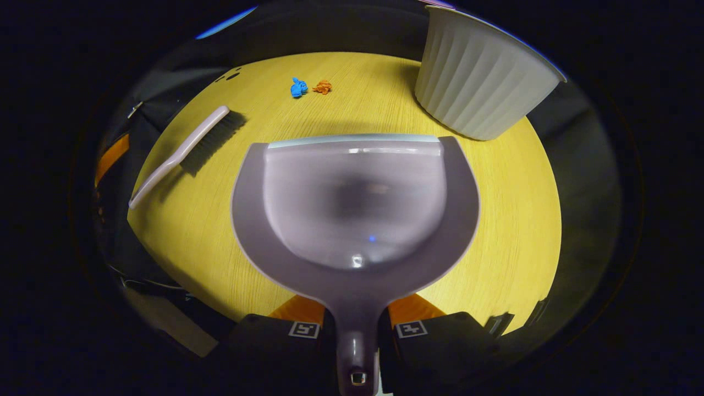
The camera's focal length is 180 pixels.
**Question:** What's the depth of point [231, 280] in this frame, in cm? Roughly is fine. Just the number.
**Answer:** 16

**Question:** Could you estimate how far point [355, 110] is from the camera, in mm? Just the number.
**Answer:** 241

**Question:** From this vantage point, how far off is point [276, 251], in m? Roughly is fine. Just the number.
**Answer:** 0.13

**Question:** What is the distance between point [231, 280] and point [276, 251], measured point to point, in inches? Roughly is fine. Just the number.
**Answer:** 4

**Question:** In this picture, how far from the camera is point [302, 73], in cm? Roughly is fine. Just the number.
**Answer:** 30

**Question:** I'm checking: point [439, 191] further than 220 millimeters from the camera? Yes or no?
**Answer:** no

